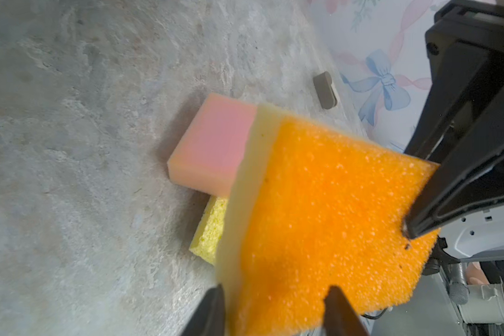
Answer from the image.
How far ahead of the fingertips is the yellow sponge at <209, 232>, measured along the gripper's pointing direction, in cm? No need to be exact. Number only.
15

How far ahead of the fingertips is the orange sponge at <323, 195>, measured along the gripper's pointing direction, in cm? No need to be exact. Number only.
2

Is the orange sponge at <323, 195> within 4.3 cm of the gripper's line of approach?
yep

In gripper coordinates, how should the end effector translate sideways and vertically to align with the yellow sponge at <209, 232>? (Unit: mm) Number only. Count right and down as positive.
-57, 120

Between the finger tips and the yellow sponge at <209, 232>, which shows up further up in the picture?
the yellow sponge at <209, 232>

